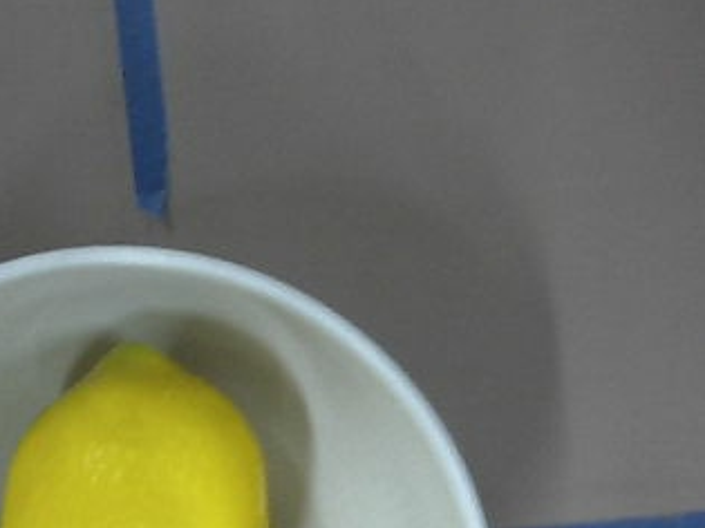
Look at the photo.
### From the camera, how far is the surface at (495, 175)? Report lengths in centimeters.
26.7 cm

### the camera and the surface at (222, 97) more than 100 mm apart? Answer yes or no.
Yes

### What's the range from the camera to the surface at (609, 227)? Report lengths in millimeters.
270 mm

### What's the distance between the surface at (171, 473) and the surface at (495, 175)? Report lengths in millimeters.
111 mm

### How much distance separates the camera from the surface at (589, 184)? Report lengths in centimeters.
26.8 cm

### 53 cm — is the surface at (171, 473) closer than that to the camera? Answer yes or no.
Yes

